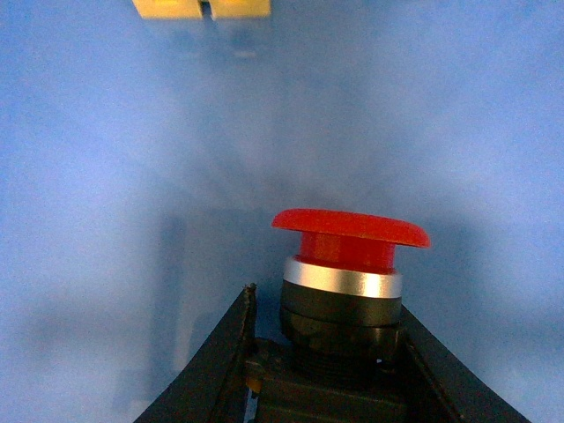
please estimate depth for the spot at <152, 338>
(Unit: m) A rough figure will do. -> I'd say 0.10 meters.
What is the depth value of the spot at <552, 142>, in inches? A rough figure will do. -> 4 inches or so.
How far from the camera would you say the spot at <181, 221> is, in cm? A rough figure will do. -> 11 centimeters, roughly.
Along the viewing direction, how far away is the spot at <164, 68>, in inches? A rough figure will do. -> That's 4 inches.
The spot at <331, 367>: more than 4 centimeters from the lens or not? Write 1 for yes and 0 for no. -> 1
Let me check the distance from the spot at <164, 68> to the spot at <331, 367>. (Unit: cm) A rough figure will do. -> It's about 10 centimeters.
